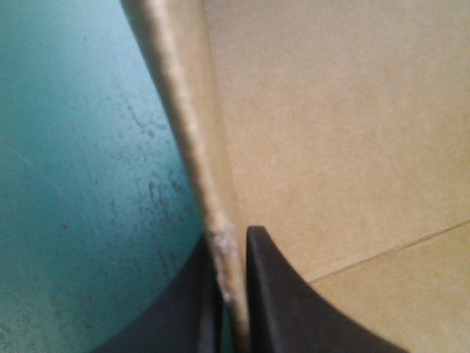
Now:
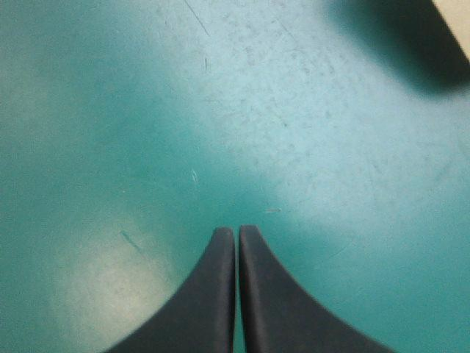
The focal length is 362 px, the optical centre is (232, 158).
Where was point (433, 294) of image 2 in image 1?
out of view
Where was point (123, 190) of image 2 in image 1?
out of view
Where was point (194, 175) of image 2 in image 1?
out of view
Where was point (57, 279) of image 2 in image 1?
out of view
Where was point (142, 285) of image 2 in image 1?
out of view
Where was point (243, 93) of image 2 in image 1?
out of view
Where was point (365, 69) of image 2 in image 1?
out of view
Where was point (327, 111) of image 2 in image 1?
out of view
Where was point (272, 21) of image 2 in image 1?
out of view
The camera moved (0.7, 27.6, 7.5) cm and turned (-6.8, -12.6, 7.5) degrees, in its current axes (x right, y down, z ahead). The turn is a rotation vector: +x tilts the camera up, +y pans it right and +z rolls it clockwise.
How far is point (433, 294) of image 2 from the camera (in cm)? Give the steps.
Match in image 1: out of view, so can't triangulate
Estimated depth ≈ 20.4 cm
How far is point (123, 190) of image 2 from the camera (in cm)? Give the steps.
Match in image 1: out of view, so can't triangulate
Estimated depth ≈ 22.1 cm
